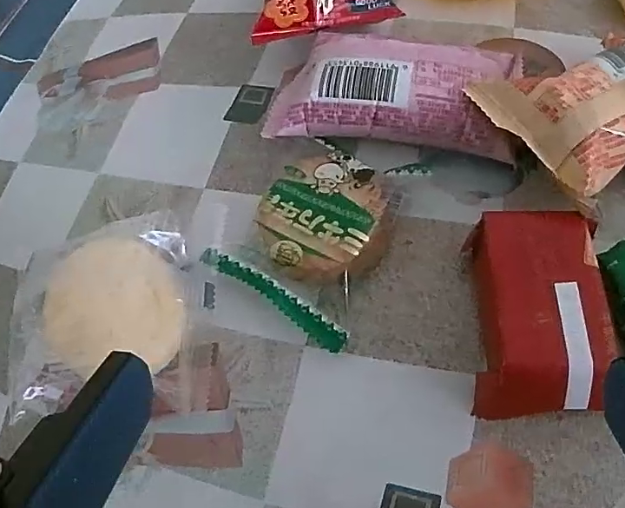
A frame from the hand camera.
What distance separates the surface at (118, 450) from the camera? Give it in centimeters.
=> 9.4 cm
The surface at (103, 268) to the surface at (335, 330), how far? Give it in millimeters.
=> 89 mm
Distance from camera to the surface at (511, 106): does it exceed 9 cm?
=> yes
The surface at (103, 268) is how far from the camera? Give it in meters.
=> 0.189 m
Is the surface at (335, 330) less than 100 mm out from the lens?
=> no
